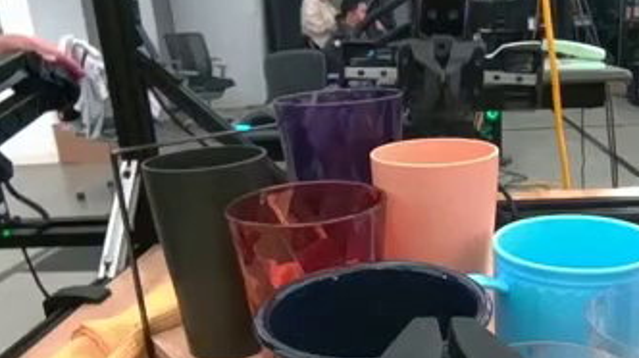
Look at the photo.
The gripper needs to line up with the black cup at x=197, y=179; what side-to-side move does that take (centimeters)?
Roughly 12.7 cm to the left.
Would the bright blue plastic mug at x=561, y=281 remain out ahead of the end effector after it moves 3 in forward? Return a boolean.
true
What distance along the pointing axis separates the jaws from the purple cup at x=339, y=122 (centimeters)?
Looks like 30.5 cm.
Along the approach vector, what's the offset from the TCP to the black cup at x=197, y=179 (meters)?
Roughly 0.263 m.
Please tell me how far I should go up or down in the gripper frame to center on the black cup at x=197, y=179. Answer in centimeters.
The TCP, moving up or down in gripper coordinates to center on the black cup at x=197, y=179, needs to go 4.3 cm down.
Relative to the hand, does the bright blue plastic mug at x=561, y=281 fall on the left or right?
From what I can see, right.
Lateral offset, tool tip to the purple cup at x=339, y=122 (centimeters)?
Estimate: 4.6 cm to the left.
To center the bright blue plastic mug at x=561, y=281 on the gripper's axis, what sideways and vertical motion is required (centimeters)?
Go 6.8 cm to the right and 6.7 cm down.
